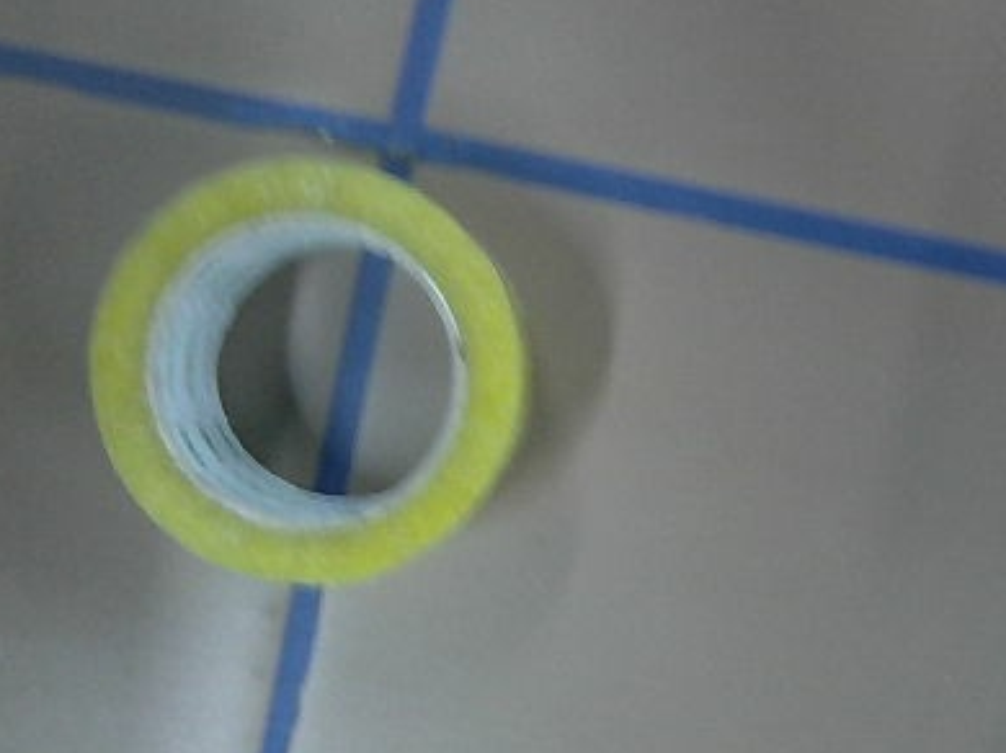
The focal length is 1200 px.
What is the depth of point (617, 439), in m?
0.357
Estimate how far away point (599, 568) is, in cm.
36.2
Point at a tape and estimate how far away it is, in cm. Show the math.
Location: (241, 225)
Edge pixels: (91, 370), (524, 370)
Apparent size = 524 - 91 = 433 px
True size ≈ 11.1 cm
Depth = focal length · true size / apparent size = 1200 · 11.1 / 433 = 30.8 cm
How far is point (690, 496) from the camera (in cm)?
35.9
